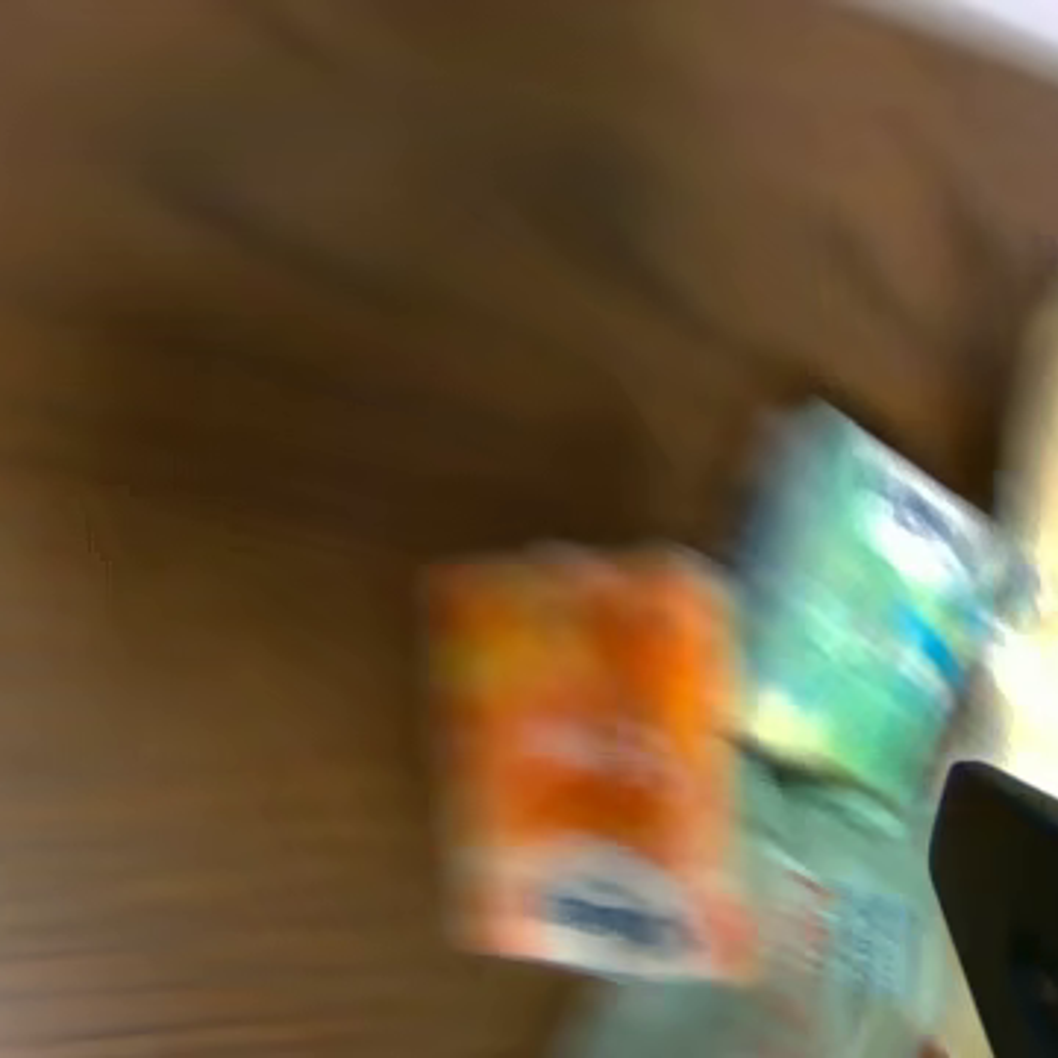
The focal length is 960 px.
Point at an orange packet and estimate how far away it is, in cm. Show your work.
Pixel: (583, 636)
Opposite edges: (576, 552), (604, 971)
Span in the image = sqrt((604 - 576)^2 + (971 - 552)^2) = 420 px
Real span: about 8.0 cm
Distance from the camera = focal length * real span / span in the image = 960 * 8.0 / 420 = 18.3 cm
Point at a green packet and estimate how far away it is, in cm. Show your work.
Pixel: (871, 568)
Opposite edges: (801, 766), (907, 466)
Span in the image = sqrt((907 - 801)^2 + (766 - 466)^2) = 318 px
Real span: about 6.9 cm
Distance from the camera = focal length * real span / span in the image = 960 * 6.9 / 318 = 20.8 cm
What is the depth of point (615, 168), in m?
0.224
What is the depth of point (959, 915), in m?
0.086
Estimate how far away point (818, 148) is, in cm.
24.7
